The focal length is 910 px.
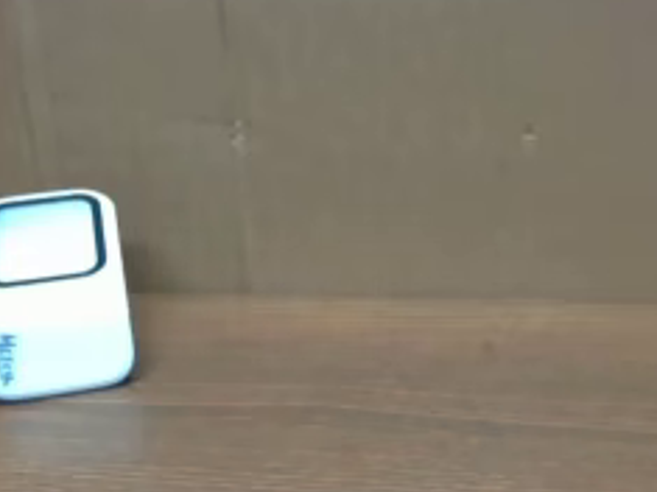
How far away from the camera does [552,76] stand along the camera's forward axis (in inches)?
22.66

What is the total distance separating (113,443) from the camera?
0.479 m

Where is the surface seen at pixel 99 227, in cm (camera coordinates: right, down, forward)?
(-14.2, -1.0, 56.6)

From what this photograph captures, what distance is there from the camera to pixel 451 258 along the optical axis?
0.628 m

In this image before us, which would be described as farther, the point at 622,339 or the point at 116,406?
the point at 622,339

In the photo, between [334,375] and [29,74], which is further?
[29,74]

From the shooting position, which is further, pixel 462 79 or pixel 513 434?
pixel 462 79

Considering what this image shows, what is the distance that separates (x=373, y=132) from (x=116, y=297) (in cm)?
20.3

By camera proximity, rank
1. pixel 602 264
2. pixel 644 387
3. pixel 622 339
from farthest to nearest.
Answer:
pixel 602 264, pixel 622 339, pixel 644 387

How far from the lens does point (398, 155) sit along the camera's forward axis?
2.002 ft

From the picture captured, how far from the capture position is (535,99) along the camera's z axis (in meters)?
0.582

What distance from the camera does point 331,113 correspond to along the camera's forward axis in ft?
1.998

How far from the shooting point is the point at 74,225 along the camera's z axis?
1.863 feet

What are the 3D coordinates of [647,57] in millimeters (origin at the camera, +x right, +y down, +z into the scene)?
(194, -114, 562)

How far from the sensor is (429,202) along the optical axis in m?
0.617

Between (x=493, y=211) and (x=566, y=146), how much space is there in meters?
0.063

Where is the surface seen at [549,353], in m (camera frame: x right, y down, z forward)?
(0.135, 0.066, 0.549)

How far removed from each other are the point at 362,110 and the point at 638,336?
9.01 inches

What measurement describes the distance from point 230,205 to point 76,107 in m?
0.126

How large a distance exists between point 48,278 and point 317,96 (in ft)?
0.688

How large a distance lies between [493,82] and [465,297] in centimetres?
14.8

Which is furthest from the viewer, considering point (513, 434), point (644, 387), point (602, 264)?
point (602, 264)

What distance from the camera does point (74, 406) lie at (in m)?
0.517
